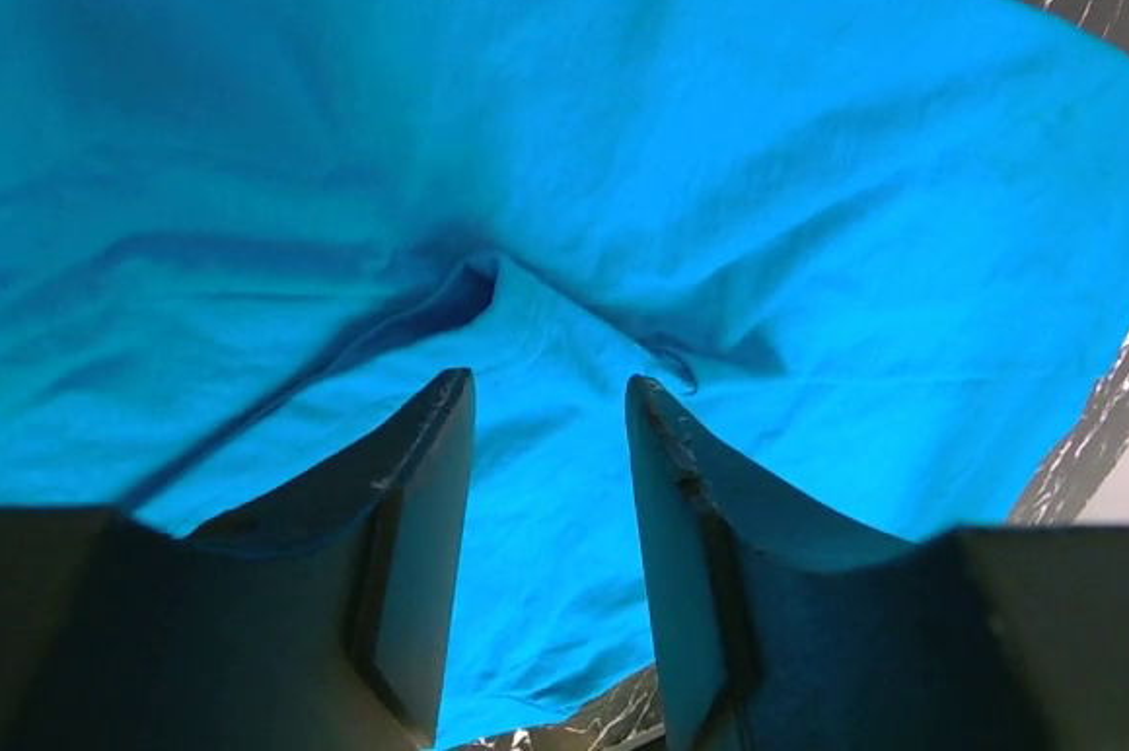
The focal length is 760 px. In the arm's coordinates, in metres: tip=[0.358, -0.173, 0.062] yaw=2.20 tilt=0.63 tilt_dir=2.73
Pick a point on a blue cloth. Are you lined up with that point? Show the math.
Blue cloth: at (528, 100)
Going straight down, the gripper lands at: (452, 287)
Gap right in the image: about 0.022 m
Gap up in the image: about 0.041 m
Image right, in the arm's axes = (cos(yaw), sin(yaw)) = (cos(2.20), sin(2.20)) = (-0.589, 0.808)
Image up, in the arm's axes = (-sin(yaw), cos(yaw)) = (-0.808, -0.589)
Move = gap right * image right + gap up * image up = 0.022 * (-0.589, 0.808) + 0.041 * (-0.808, -0.589) = (-0.046, -0.006) m
Goal = tip + move = (0.358, -0.173) + (-0.046, -0.006) = (0.312, -0.179) m
Length of the move = sqrt((-0.046)^2 + (-0.006)^2) = 0.046 m
Lined up (within 0.02 m)? 0.046 >= 0.02, so no
